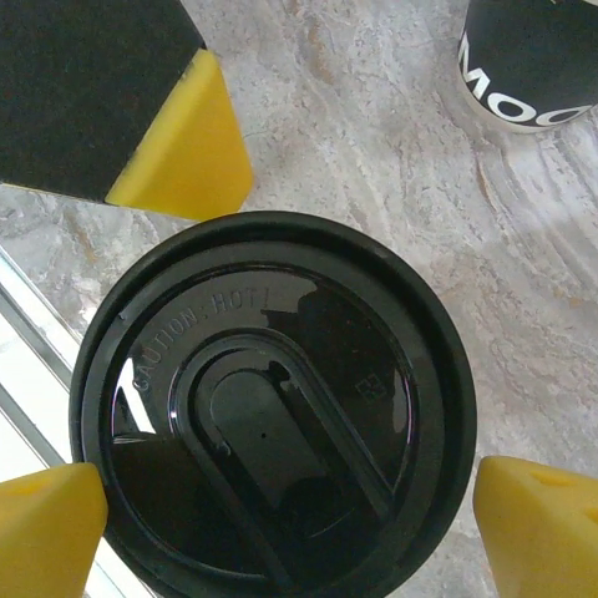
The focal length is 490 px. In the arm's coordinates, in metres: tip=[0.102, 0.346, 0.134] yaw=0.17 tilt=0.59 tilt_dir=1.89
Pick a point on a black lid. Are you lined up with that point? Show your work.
Black lid: at (274, 399)
Spot straight below the gripper: (289, 482)
Gap right in the image ≈ -0.002 m
Gap up in the image ≈ 0.017 m
Image right, in the arm's axes = (cos(yaw), sin(yaw)) = (cos(0.17), sin(0.17)) = (0.986, 0.169)
Image up, in the arm's axes = (-sin(yaw), cos(yaw)) = (-0.169, 0.986)
Move = gap right × image right + gap up × image up = -0.002 × (0.986, 0.169) + 0.017 × (-0.169, 0.986) = (-0.005, 0.016) m
New position = tip + move = (0.102, 0.346) + (-0.005, 0.016) = (0.097, 0.362) m
Length of the move = √((-0.005)² + 0.016²) = 0.017 m
Lined up (within 0.02 m)? 0.017 < 0.02, so yes
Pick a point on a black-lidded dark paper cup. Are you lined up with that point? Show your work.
Black-lidded dark paper cup: at (540, 61)
Spot straight below the gripper: (289, 482)
Gap right in the image ≈ 0.081 m
Gap up in the image ≈ 0.121 m
Image right, in the arm's axes = (cos(yaw), sin(yaw)) = (cos(0.17), sin(0.17)) = (0.986, 0.169)
Image up, in the arm's axes = (-sin(yaw), cos(yaw)) = (-0.169, 0.986)
Move = gap right × image right + gap up × image up = 0.081 × (0.986, 0.169) + 0.121 × (-0.169, 0.986) = (0.059, 0.133) m
New position = tip + move = (0.102, 0.346) + (0.059, 0.133) = (0.161, 0.479) m
Length of the move = √(0.059² + 0.133²) = 0.145 m
Lined up (within 0.02 m)? 0.145 ≥ 0.02, so no
